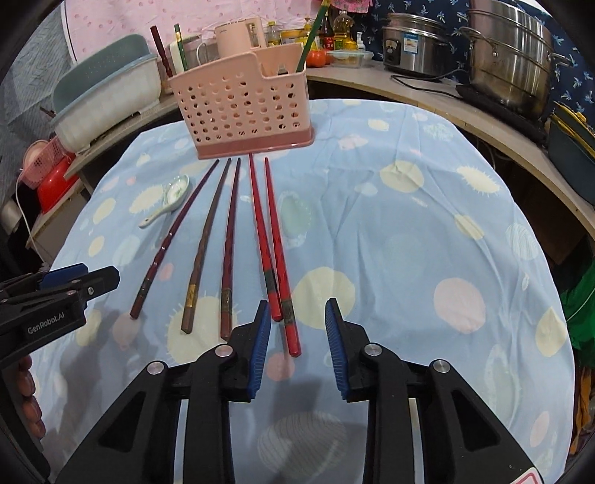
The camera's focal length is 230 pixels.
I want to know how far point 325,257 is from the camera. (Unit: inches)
about 7.1 inches
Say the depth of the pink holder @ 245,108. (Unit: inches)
about 9.9 inches
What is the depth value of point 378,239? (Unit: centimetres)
about 18.3 centimetres
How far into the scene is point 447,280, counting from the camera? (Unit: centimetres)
about 15.1 centimetres
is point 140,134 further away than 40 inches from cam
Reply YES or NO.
NO
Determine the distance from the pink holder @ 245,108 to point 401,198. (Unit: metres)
about 0.221 metres
